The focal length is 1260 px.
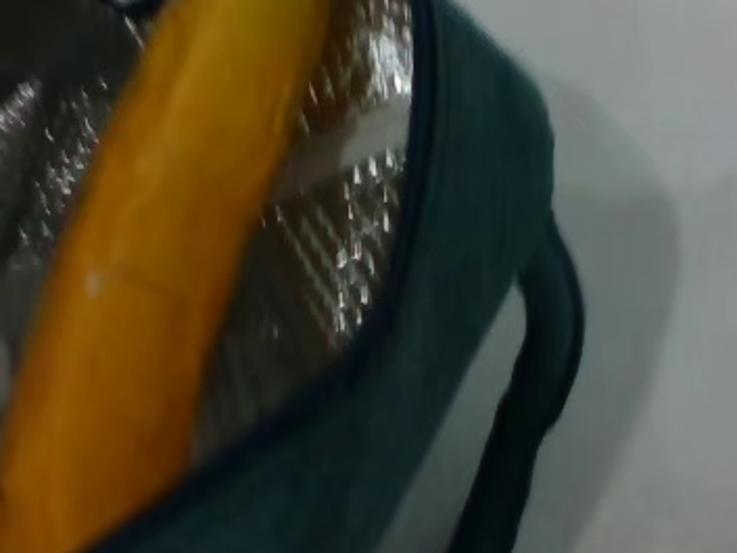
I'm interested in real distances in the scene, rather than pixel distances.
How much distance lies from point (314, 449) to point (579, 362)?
0.459 feet

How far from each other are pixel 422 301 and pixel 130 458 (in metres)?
0.085

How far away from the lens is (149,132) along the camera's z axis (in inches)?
10.98

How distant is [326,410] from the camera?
21.4 centimetres

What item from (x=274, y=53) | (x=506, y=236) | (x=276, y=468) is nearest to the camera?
(x=276, y=468)

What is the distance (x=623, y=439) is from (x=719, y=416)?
25 mm

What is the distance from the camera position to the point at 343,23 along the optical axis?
30.5 cm

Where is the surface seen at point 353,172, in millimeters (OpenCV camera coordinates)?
(-4, -26, 310)

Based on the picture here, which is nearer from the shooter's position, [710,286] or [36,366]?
[36,366]

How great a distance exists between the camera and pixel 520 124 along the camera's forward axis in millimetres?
251

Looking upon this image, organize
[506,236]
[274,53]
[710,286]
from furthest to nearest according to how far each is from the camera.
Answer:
1. [710,286]
2. [274,53]
3. [506,236]

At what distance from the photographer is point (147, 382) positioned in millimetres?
275

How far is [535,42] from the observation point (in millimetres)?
395

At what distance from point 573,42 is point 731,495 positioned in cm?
15.3

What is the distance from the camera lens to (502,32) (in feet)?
1.317

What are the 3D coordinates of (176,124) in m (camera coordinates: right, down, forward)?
(-0.042, -0.033, 0.278)

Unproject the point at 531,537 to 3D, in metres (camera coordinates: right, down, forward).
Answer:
(0.041, 0.066, 0.317)

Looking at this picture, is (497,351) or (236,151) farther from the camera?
(497,351)

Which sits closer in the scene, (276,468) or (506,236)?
(276,468)

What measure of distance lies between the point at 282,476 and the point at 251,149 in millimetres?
97

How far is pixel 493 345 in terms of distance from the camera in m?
0.349

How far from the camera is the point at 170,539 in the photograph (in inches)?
8.04

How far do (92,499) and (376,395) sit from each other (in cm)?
8.2
